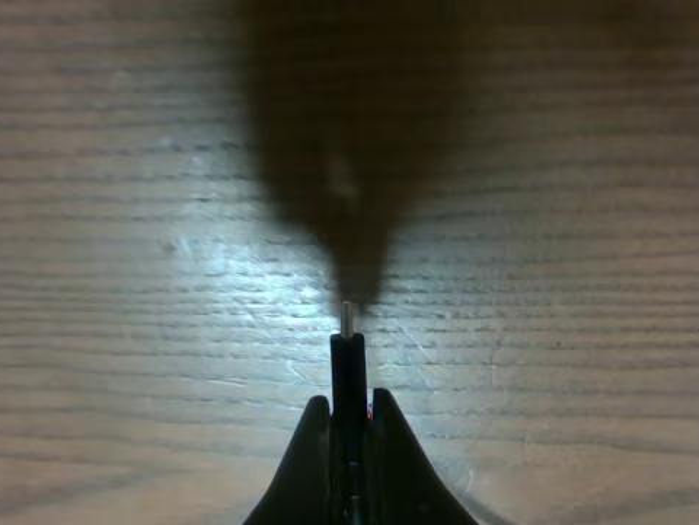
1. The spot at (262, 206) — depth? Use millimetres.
95 millimetres from the camera.
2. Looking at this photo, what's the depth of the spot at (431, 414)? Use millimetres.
The depth is 125 millimetres.
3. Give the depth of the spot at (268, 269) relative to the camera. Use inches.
Somewhere near 4.1 inches.
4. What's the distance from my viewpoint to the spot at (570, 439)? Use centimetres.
That's 13.0 centimetres.
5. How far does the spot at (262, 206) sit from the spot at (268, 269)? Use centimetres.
~1.5 centimetres
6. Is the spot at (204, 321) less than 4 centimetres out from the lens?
no
